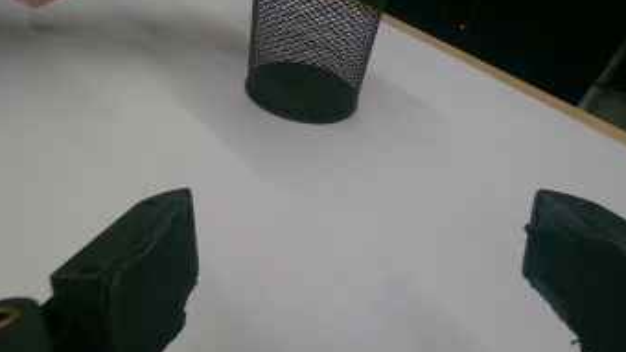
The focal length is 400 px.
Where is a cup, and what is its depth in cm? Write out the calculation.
Pixel: (319, 45)
Opposite edges: (251, 34), (372, 44)
Apparent size = √((372 − 251)² + (44 − 34)²) = 121 px
Actual size ≈ 7.6 cm
Distance = focal length × actual size ÷ apparent size = 400 × 7.6 ÷ 121 = 25.1 cm
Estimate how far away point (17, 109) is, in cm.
21.9
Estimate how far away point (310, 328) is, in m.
0.151
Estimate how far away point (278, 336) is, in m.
0.146
